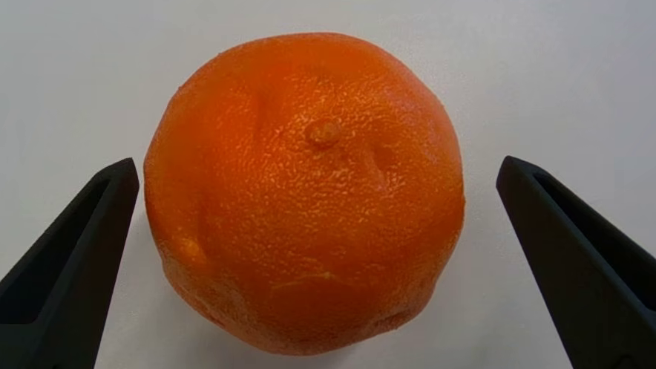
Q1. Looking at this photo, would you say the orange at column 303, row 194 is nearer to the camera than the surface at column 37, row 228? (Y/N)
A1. Y

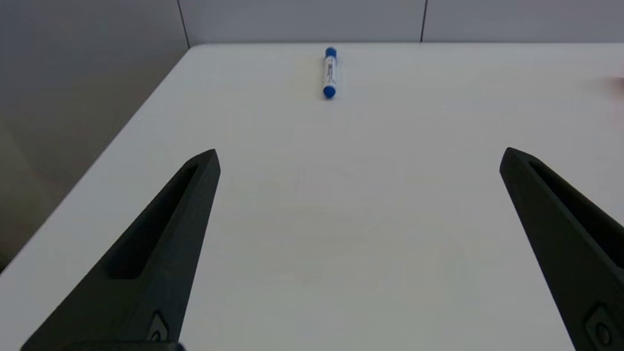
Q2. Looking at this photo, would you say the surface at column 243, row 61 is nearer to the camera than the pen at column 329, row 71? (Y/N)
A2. N

